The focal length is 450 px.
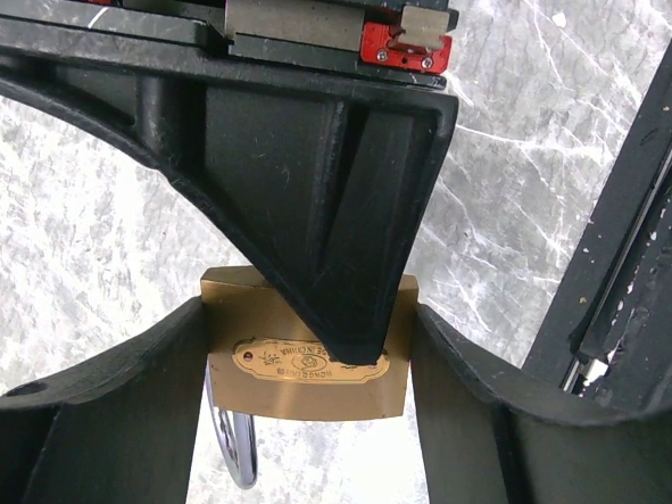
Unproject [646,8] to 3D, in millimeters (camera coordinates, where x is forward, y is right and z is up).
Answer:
(299, 207, 163)

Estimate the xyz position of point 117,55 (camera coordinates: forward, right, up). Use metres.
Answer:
(0.082, -0.040, 0.036)

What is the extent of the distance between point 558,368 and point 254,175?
0.285m

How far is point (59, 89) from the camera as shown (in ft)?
0.285

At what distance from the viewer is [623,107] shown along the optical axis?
300 millimetres

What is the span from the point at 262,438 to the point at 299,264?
0.785 feet

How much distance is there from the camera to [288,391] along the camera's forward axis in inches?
5.67

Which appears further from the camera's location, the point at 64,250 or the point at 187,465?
the point at 64,250

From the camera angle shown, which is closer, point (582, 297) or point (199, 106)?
point (199, 106)

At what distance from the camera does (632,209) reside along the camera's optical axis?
303 mm

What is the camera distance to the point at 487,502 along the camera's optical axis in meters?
0.074

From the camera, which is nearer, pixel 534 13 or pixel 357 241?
pixel 357 241

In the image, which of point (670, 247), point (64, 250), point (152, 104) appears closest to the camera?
point (152, 104)

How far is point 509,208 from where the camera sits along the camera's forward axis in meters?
0.303

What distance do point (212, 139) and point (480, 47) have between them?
267mm

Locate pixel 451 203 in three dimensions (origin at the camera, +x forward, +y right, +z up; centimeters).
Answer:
(30.5, 7.9, 3.3)

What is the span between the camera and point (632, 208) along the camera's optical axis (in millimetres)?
303

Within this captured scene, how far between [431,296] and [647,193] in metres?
0.163

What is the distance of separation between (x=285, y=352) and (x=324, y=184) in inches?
2.35

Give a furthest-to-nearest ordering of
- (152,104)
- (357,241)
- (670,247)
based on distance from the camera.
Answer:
(670,247) > (357,241) > (152,104)

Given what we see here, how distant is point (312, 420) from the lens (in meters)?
0.148

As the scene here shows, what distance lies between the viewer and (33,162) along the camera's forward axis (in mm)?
319

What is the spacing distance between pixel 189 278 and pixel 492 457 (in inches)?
10.84
